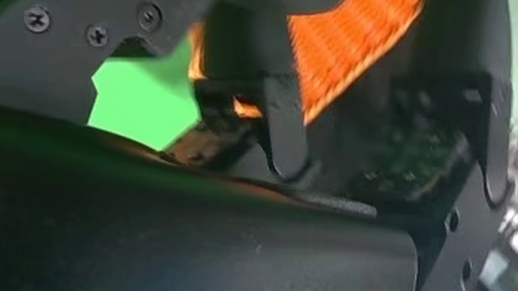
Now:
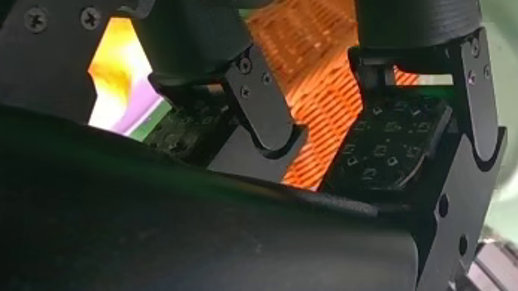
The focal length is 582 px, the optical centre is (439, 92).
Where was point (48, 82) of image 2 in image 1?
on the gripper
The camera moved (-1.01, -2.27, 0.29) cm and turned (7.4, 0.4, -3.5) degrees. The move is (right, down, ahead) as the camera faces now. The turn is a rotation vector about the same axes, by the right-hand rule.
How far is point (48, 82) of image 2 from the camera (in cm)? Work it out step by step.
Match in image 1: it moves with the camera, so can't triangulate
Depth ≈ 6.1 cm
